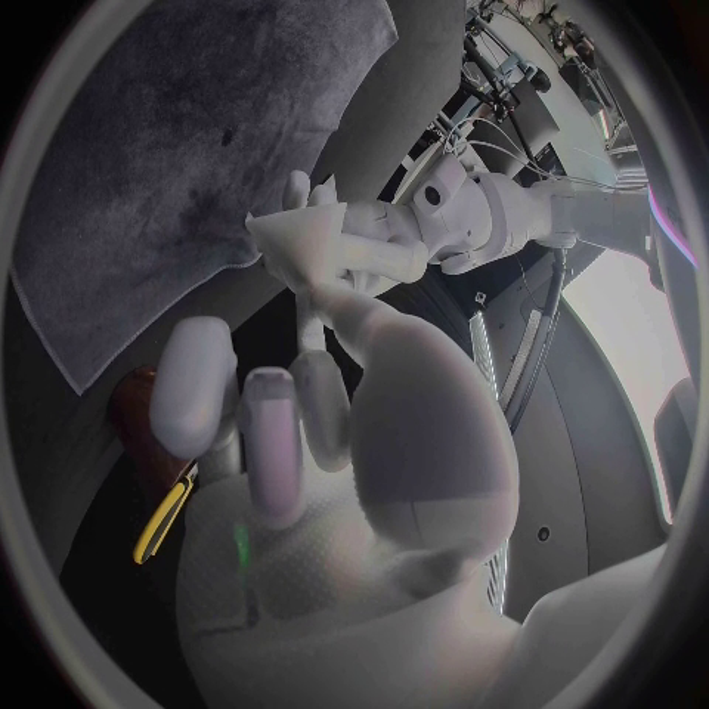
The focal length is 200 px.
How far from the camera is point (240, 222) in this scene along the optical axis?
18.1cm

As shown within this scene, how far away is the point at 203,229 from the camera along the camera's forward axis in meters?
0.141

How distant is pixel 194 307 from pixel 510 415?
0.834 metres

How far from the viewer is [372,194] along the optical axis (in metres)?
0.519

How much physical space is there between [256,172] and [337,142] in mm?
139

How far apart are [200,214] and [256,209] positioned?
0.076 metres

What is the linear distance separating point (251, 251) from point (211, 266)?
58mm

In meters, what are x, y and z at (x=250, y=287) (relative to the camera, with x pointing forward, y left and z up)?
(0.307, 0.170, 0.092)

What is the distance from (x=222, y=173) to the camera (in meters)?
0.120

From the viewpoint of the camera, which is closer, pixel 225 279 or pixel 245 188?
pixel 245 188

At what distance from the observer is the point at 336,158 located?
0.813ft

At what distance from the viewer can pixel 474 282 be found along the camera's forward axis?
92.52 inches

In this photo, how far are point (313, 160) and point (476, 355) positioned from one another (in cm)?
249.4

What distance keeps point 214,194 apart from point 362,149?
28.0cm

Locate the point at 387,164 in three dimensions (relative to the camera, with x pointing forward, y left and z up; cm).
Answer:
(43.0, -10.1, 40.4)

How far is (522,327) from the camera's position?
5.440 ft

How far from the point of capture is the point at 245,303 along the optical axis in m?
0.331

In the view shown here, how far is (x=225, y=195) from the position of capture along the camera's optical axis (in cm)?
13.9

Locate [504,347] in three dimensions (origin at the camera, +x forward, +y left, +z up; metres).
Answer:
(1.796, -1.709, 0.057)
